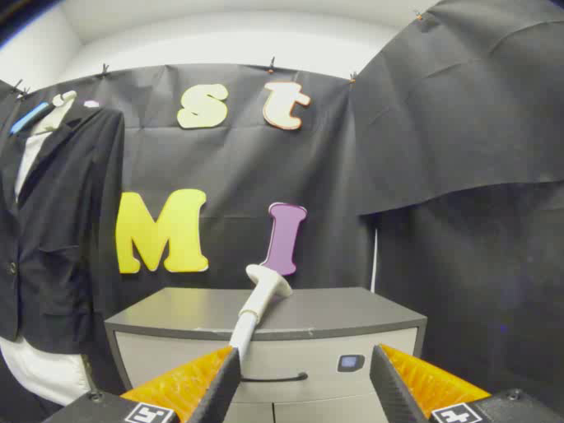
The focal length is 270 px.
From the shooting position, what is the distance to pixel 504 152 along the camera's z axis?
0.36 m

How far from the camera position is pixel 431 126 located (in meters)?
0.57

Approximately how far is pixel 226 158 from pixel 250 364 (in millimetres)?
819

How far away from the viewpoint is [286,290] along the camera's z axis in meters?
0.57

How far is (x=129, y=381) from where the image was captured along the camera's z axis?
29.5cm

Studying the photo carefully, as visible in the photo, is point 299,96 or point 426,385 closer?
point 426,385

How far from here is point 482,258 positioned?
0.43 meters

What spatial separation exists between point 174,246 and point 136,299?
0.27 m

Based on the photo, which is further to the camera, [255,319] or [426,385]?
[255,319]

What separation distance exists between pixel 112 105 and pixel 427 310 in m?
1.44

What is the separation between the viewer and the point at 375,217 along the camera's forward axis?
957 millimetres

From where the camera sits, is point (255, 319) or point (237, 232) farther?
point (237, 232)

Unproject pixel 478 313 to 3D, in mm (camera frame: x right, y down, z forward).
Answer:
(420, 237, 411)

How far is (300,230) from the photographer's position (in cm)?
101.8

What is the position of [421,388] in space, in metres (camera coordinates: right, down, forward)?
(0.057, 0.084, 0.075)

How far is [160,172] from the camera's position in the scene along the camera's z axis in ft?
2.89

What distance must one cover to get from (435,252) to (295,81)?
0.98 metres
